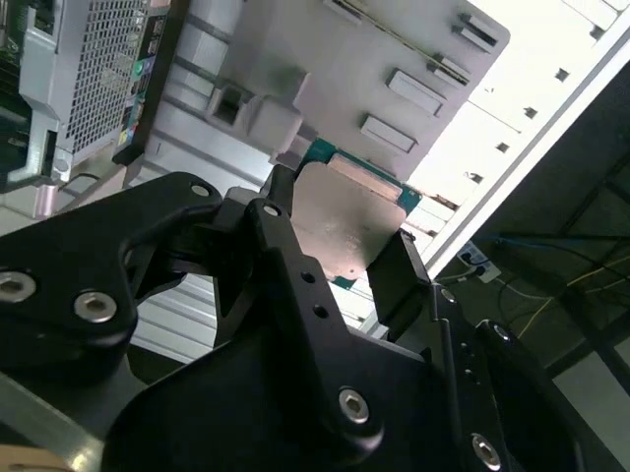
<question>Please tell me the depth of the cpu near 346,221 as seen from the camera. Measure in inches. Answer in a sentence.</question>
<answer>From the lens, the cpu near 346,221 is about 5.7 inches away.</answer>
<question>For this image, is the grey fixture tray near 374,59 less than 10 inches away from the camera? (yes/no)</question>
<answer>no</answer>
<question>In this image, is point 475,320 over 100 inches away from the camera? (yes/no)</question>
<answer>no</answer>
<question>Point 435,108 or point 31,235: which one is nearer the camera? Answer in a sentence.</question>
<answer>Of point 435,108 and point 31,235, the one in front from the camera's view is point 31,235.</answer>
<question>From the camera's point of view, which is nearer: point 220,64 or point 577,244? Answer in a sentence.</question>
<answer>When point 220,64 and point 577,244 are compared by distance to the camera, the closer is point 220,64.</answer>
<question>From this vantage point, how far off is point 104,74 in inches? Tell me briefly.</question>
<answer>Along the camera's viewing axis, point 104,74 is 10.9 inches out.</answer>
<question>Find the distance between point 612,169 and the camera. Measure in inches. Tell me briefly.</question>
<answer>The distance between the lens and point 612,169 is 48.1 inches.</answer>
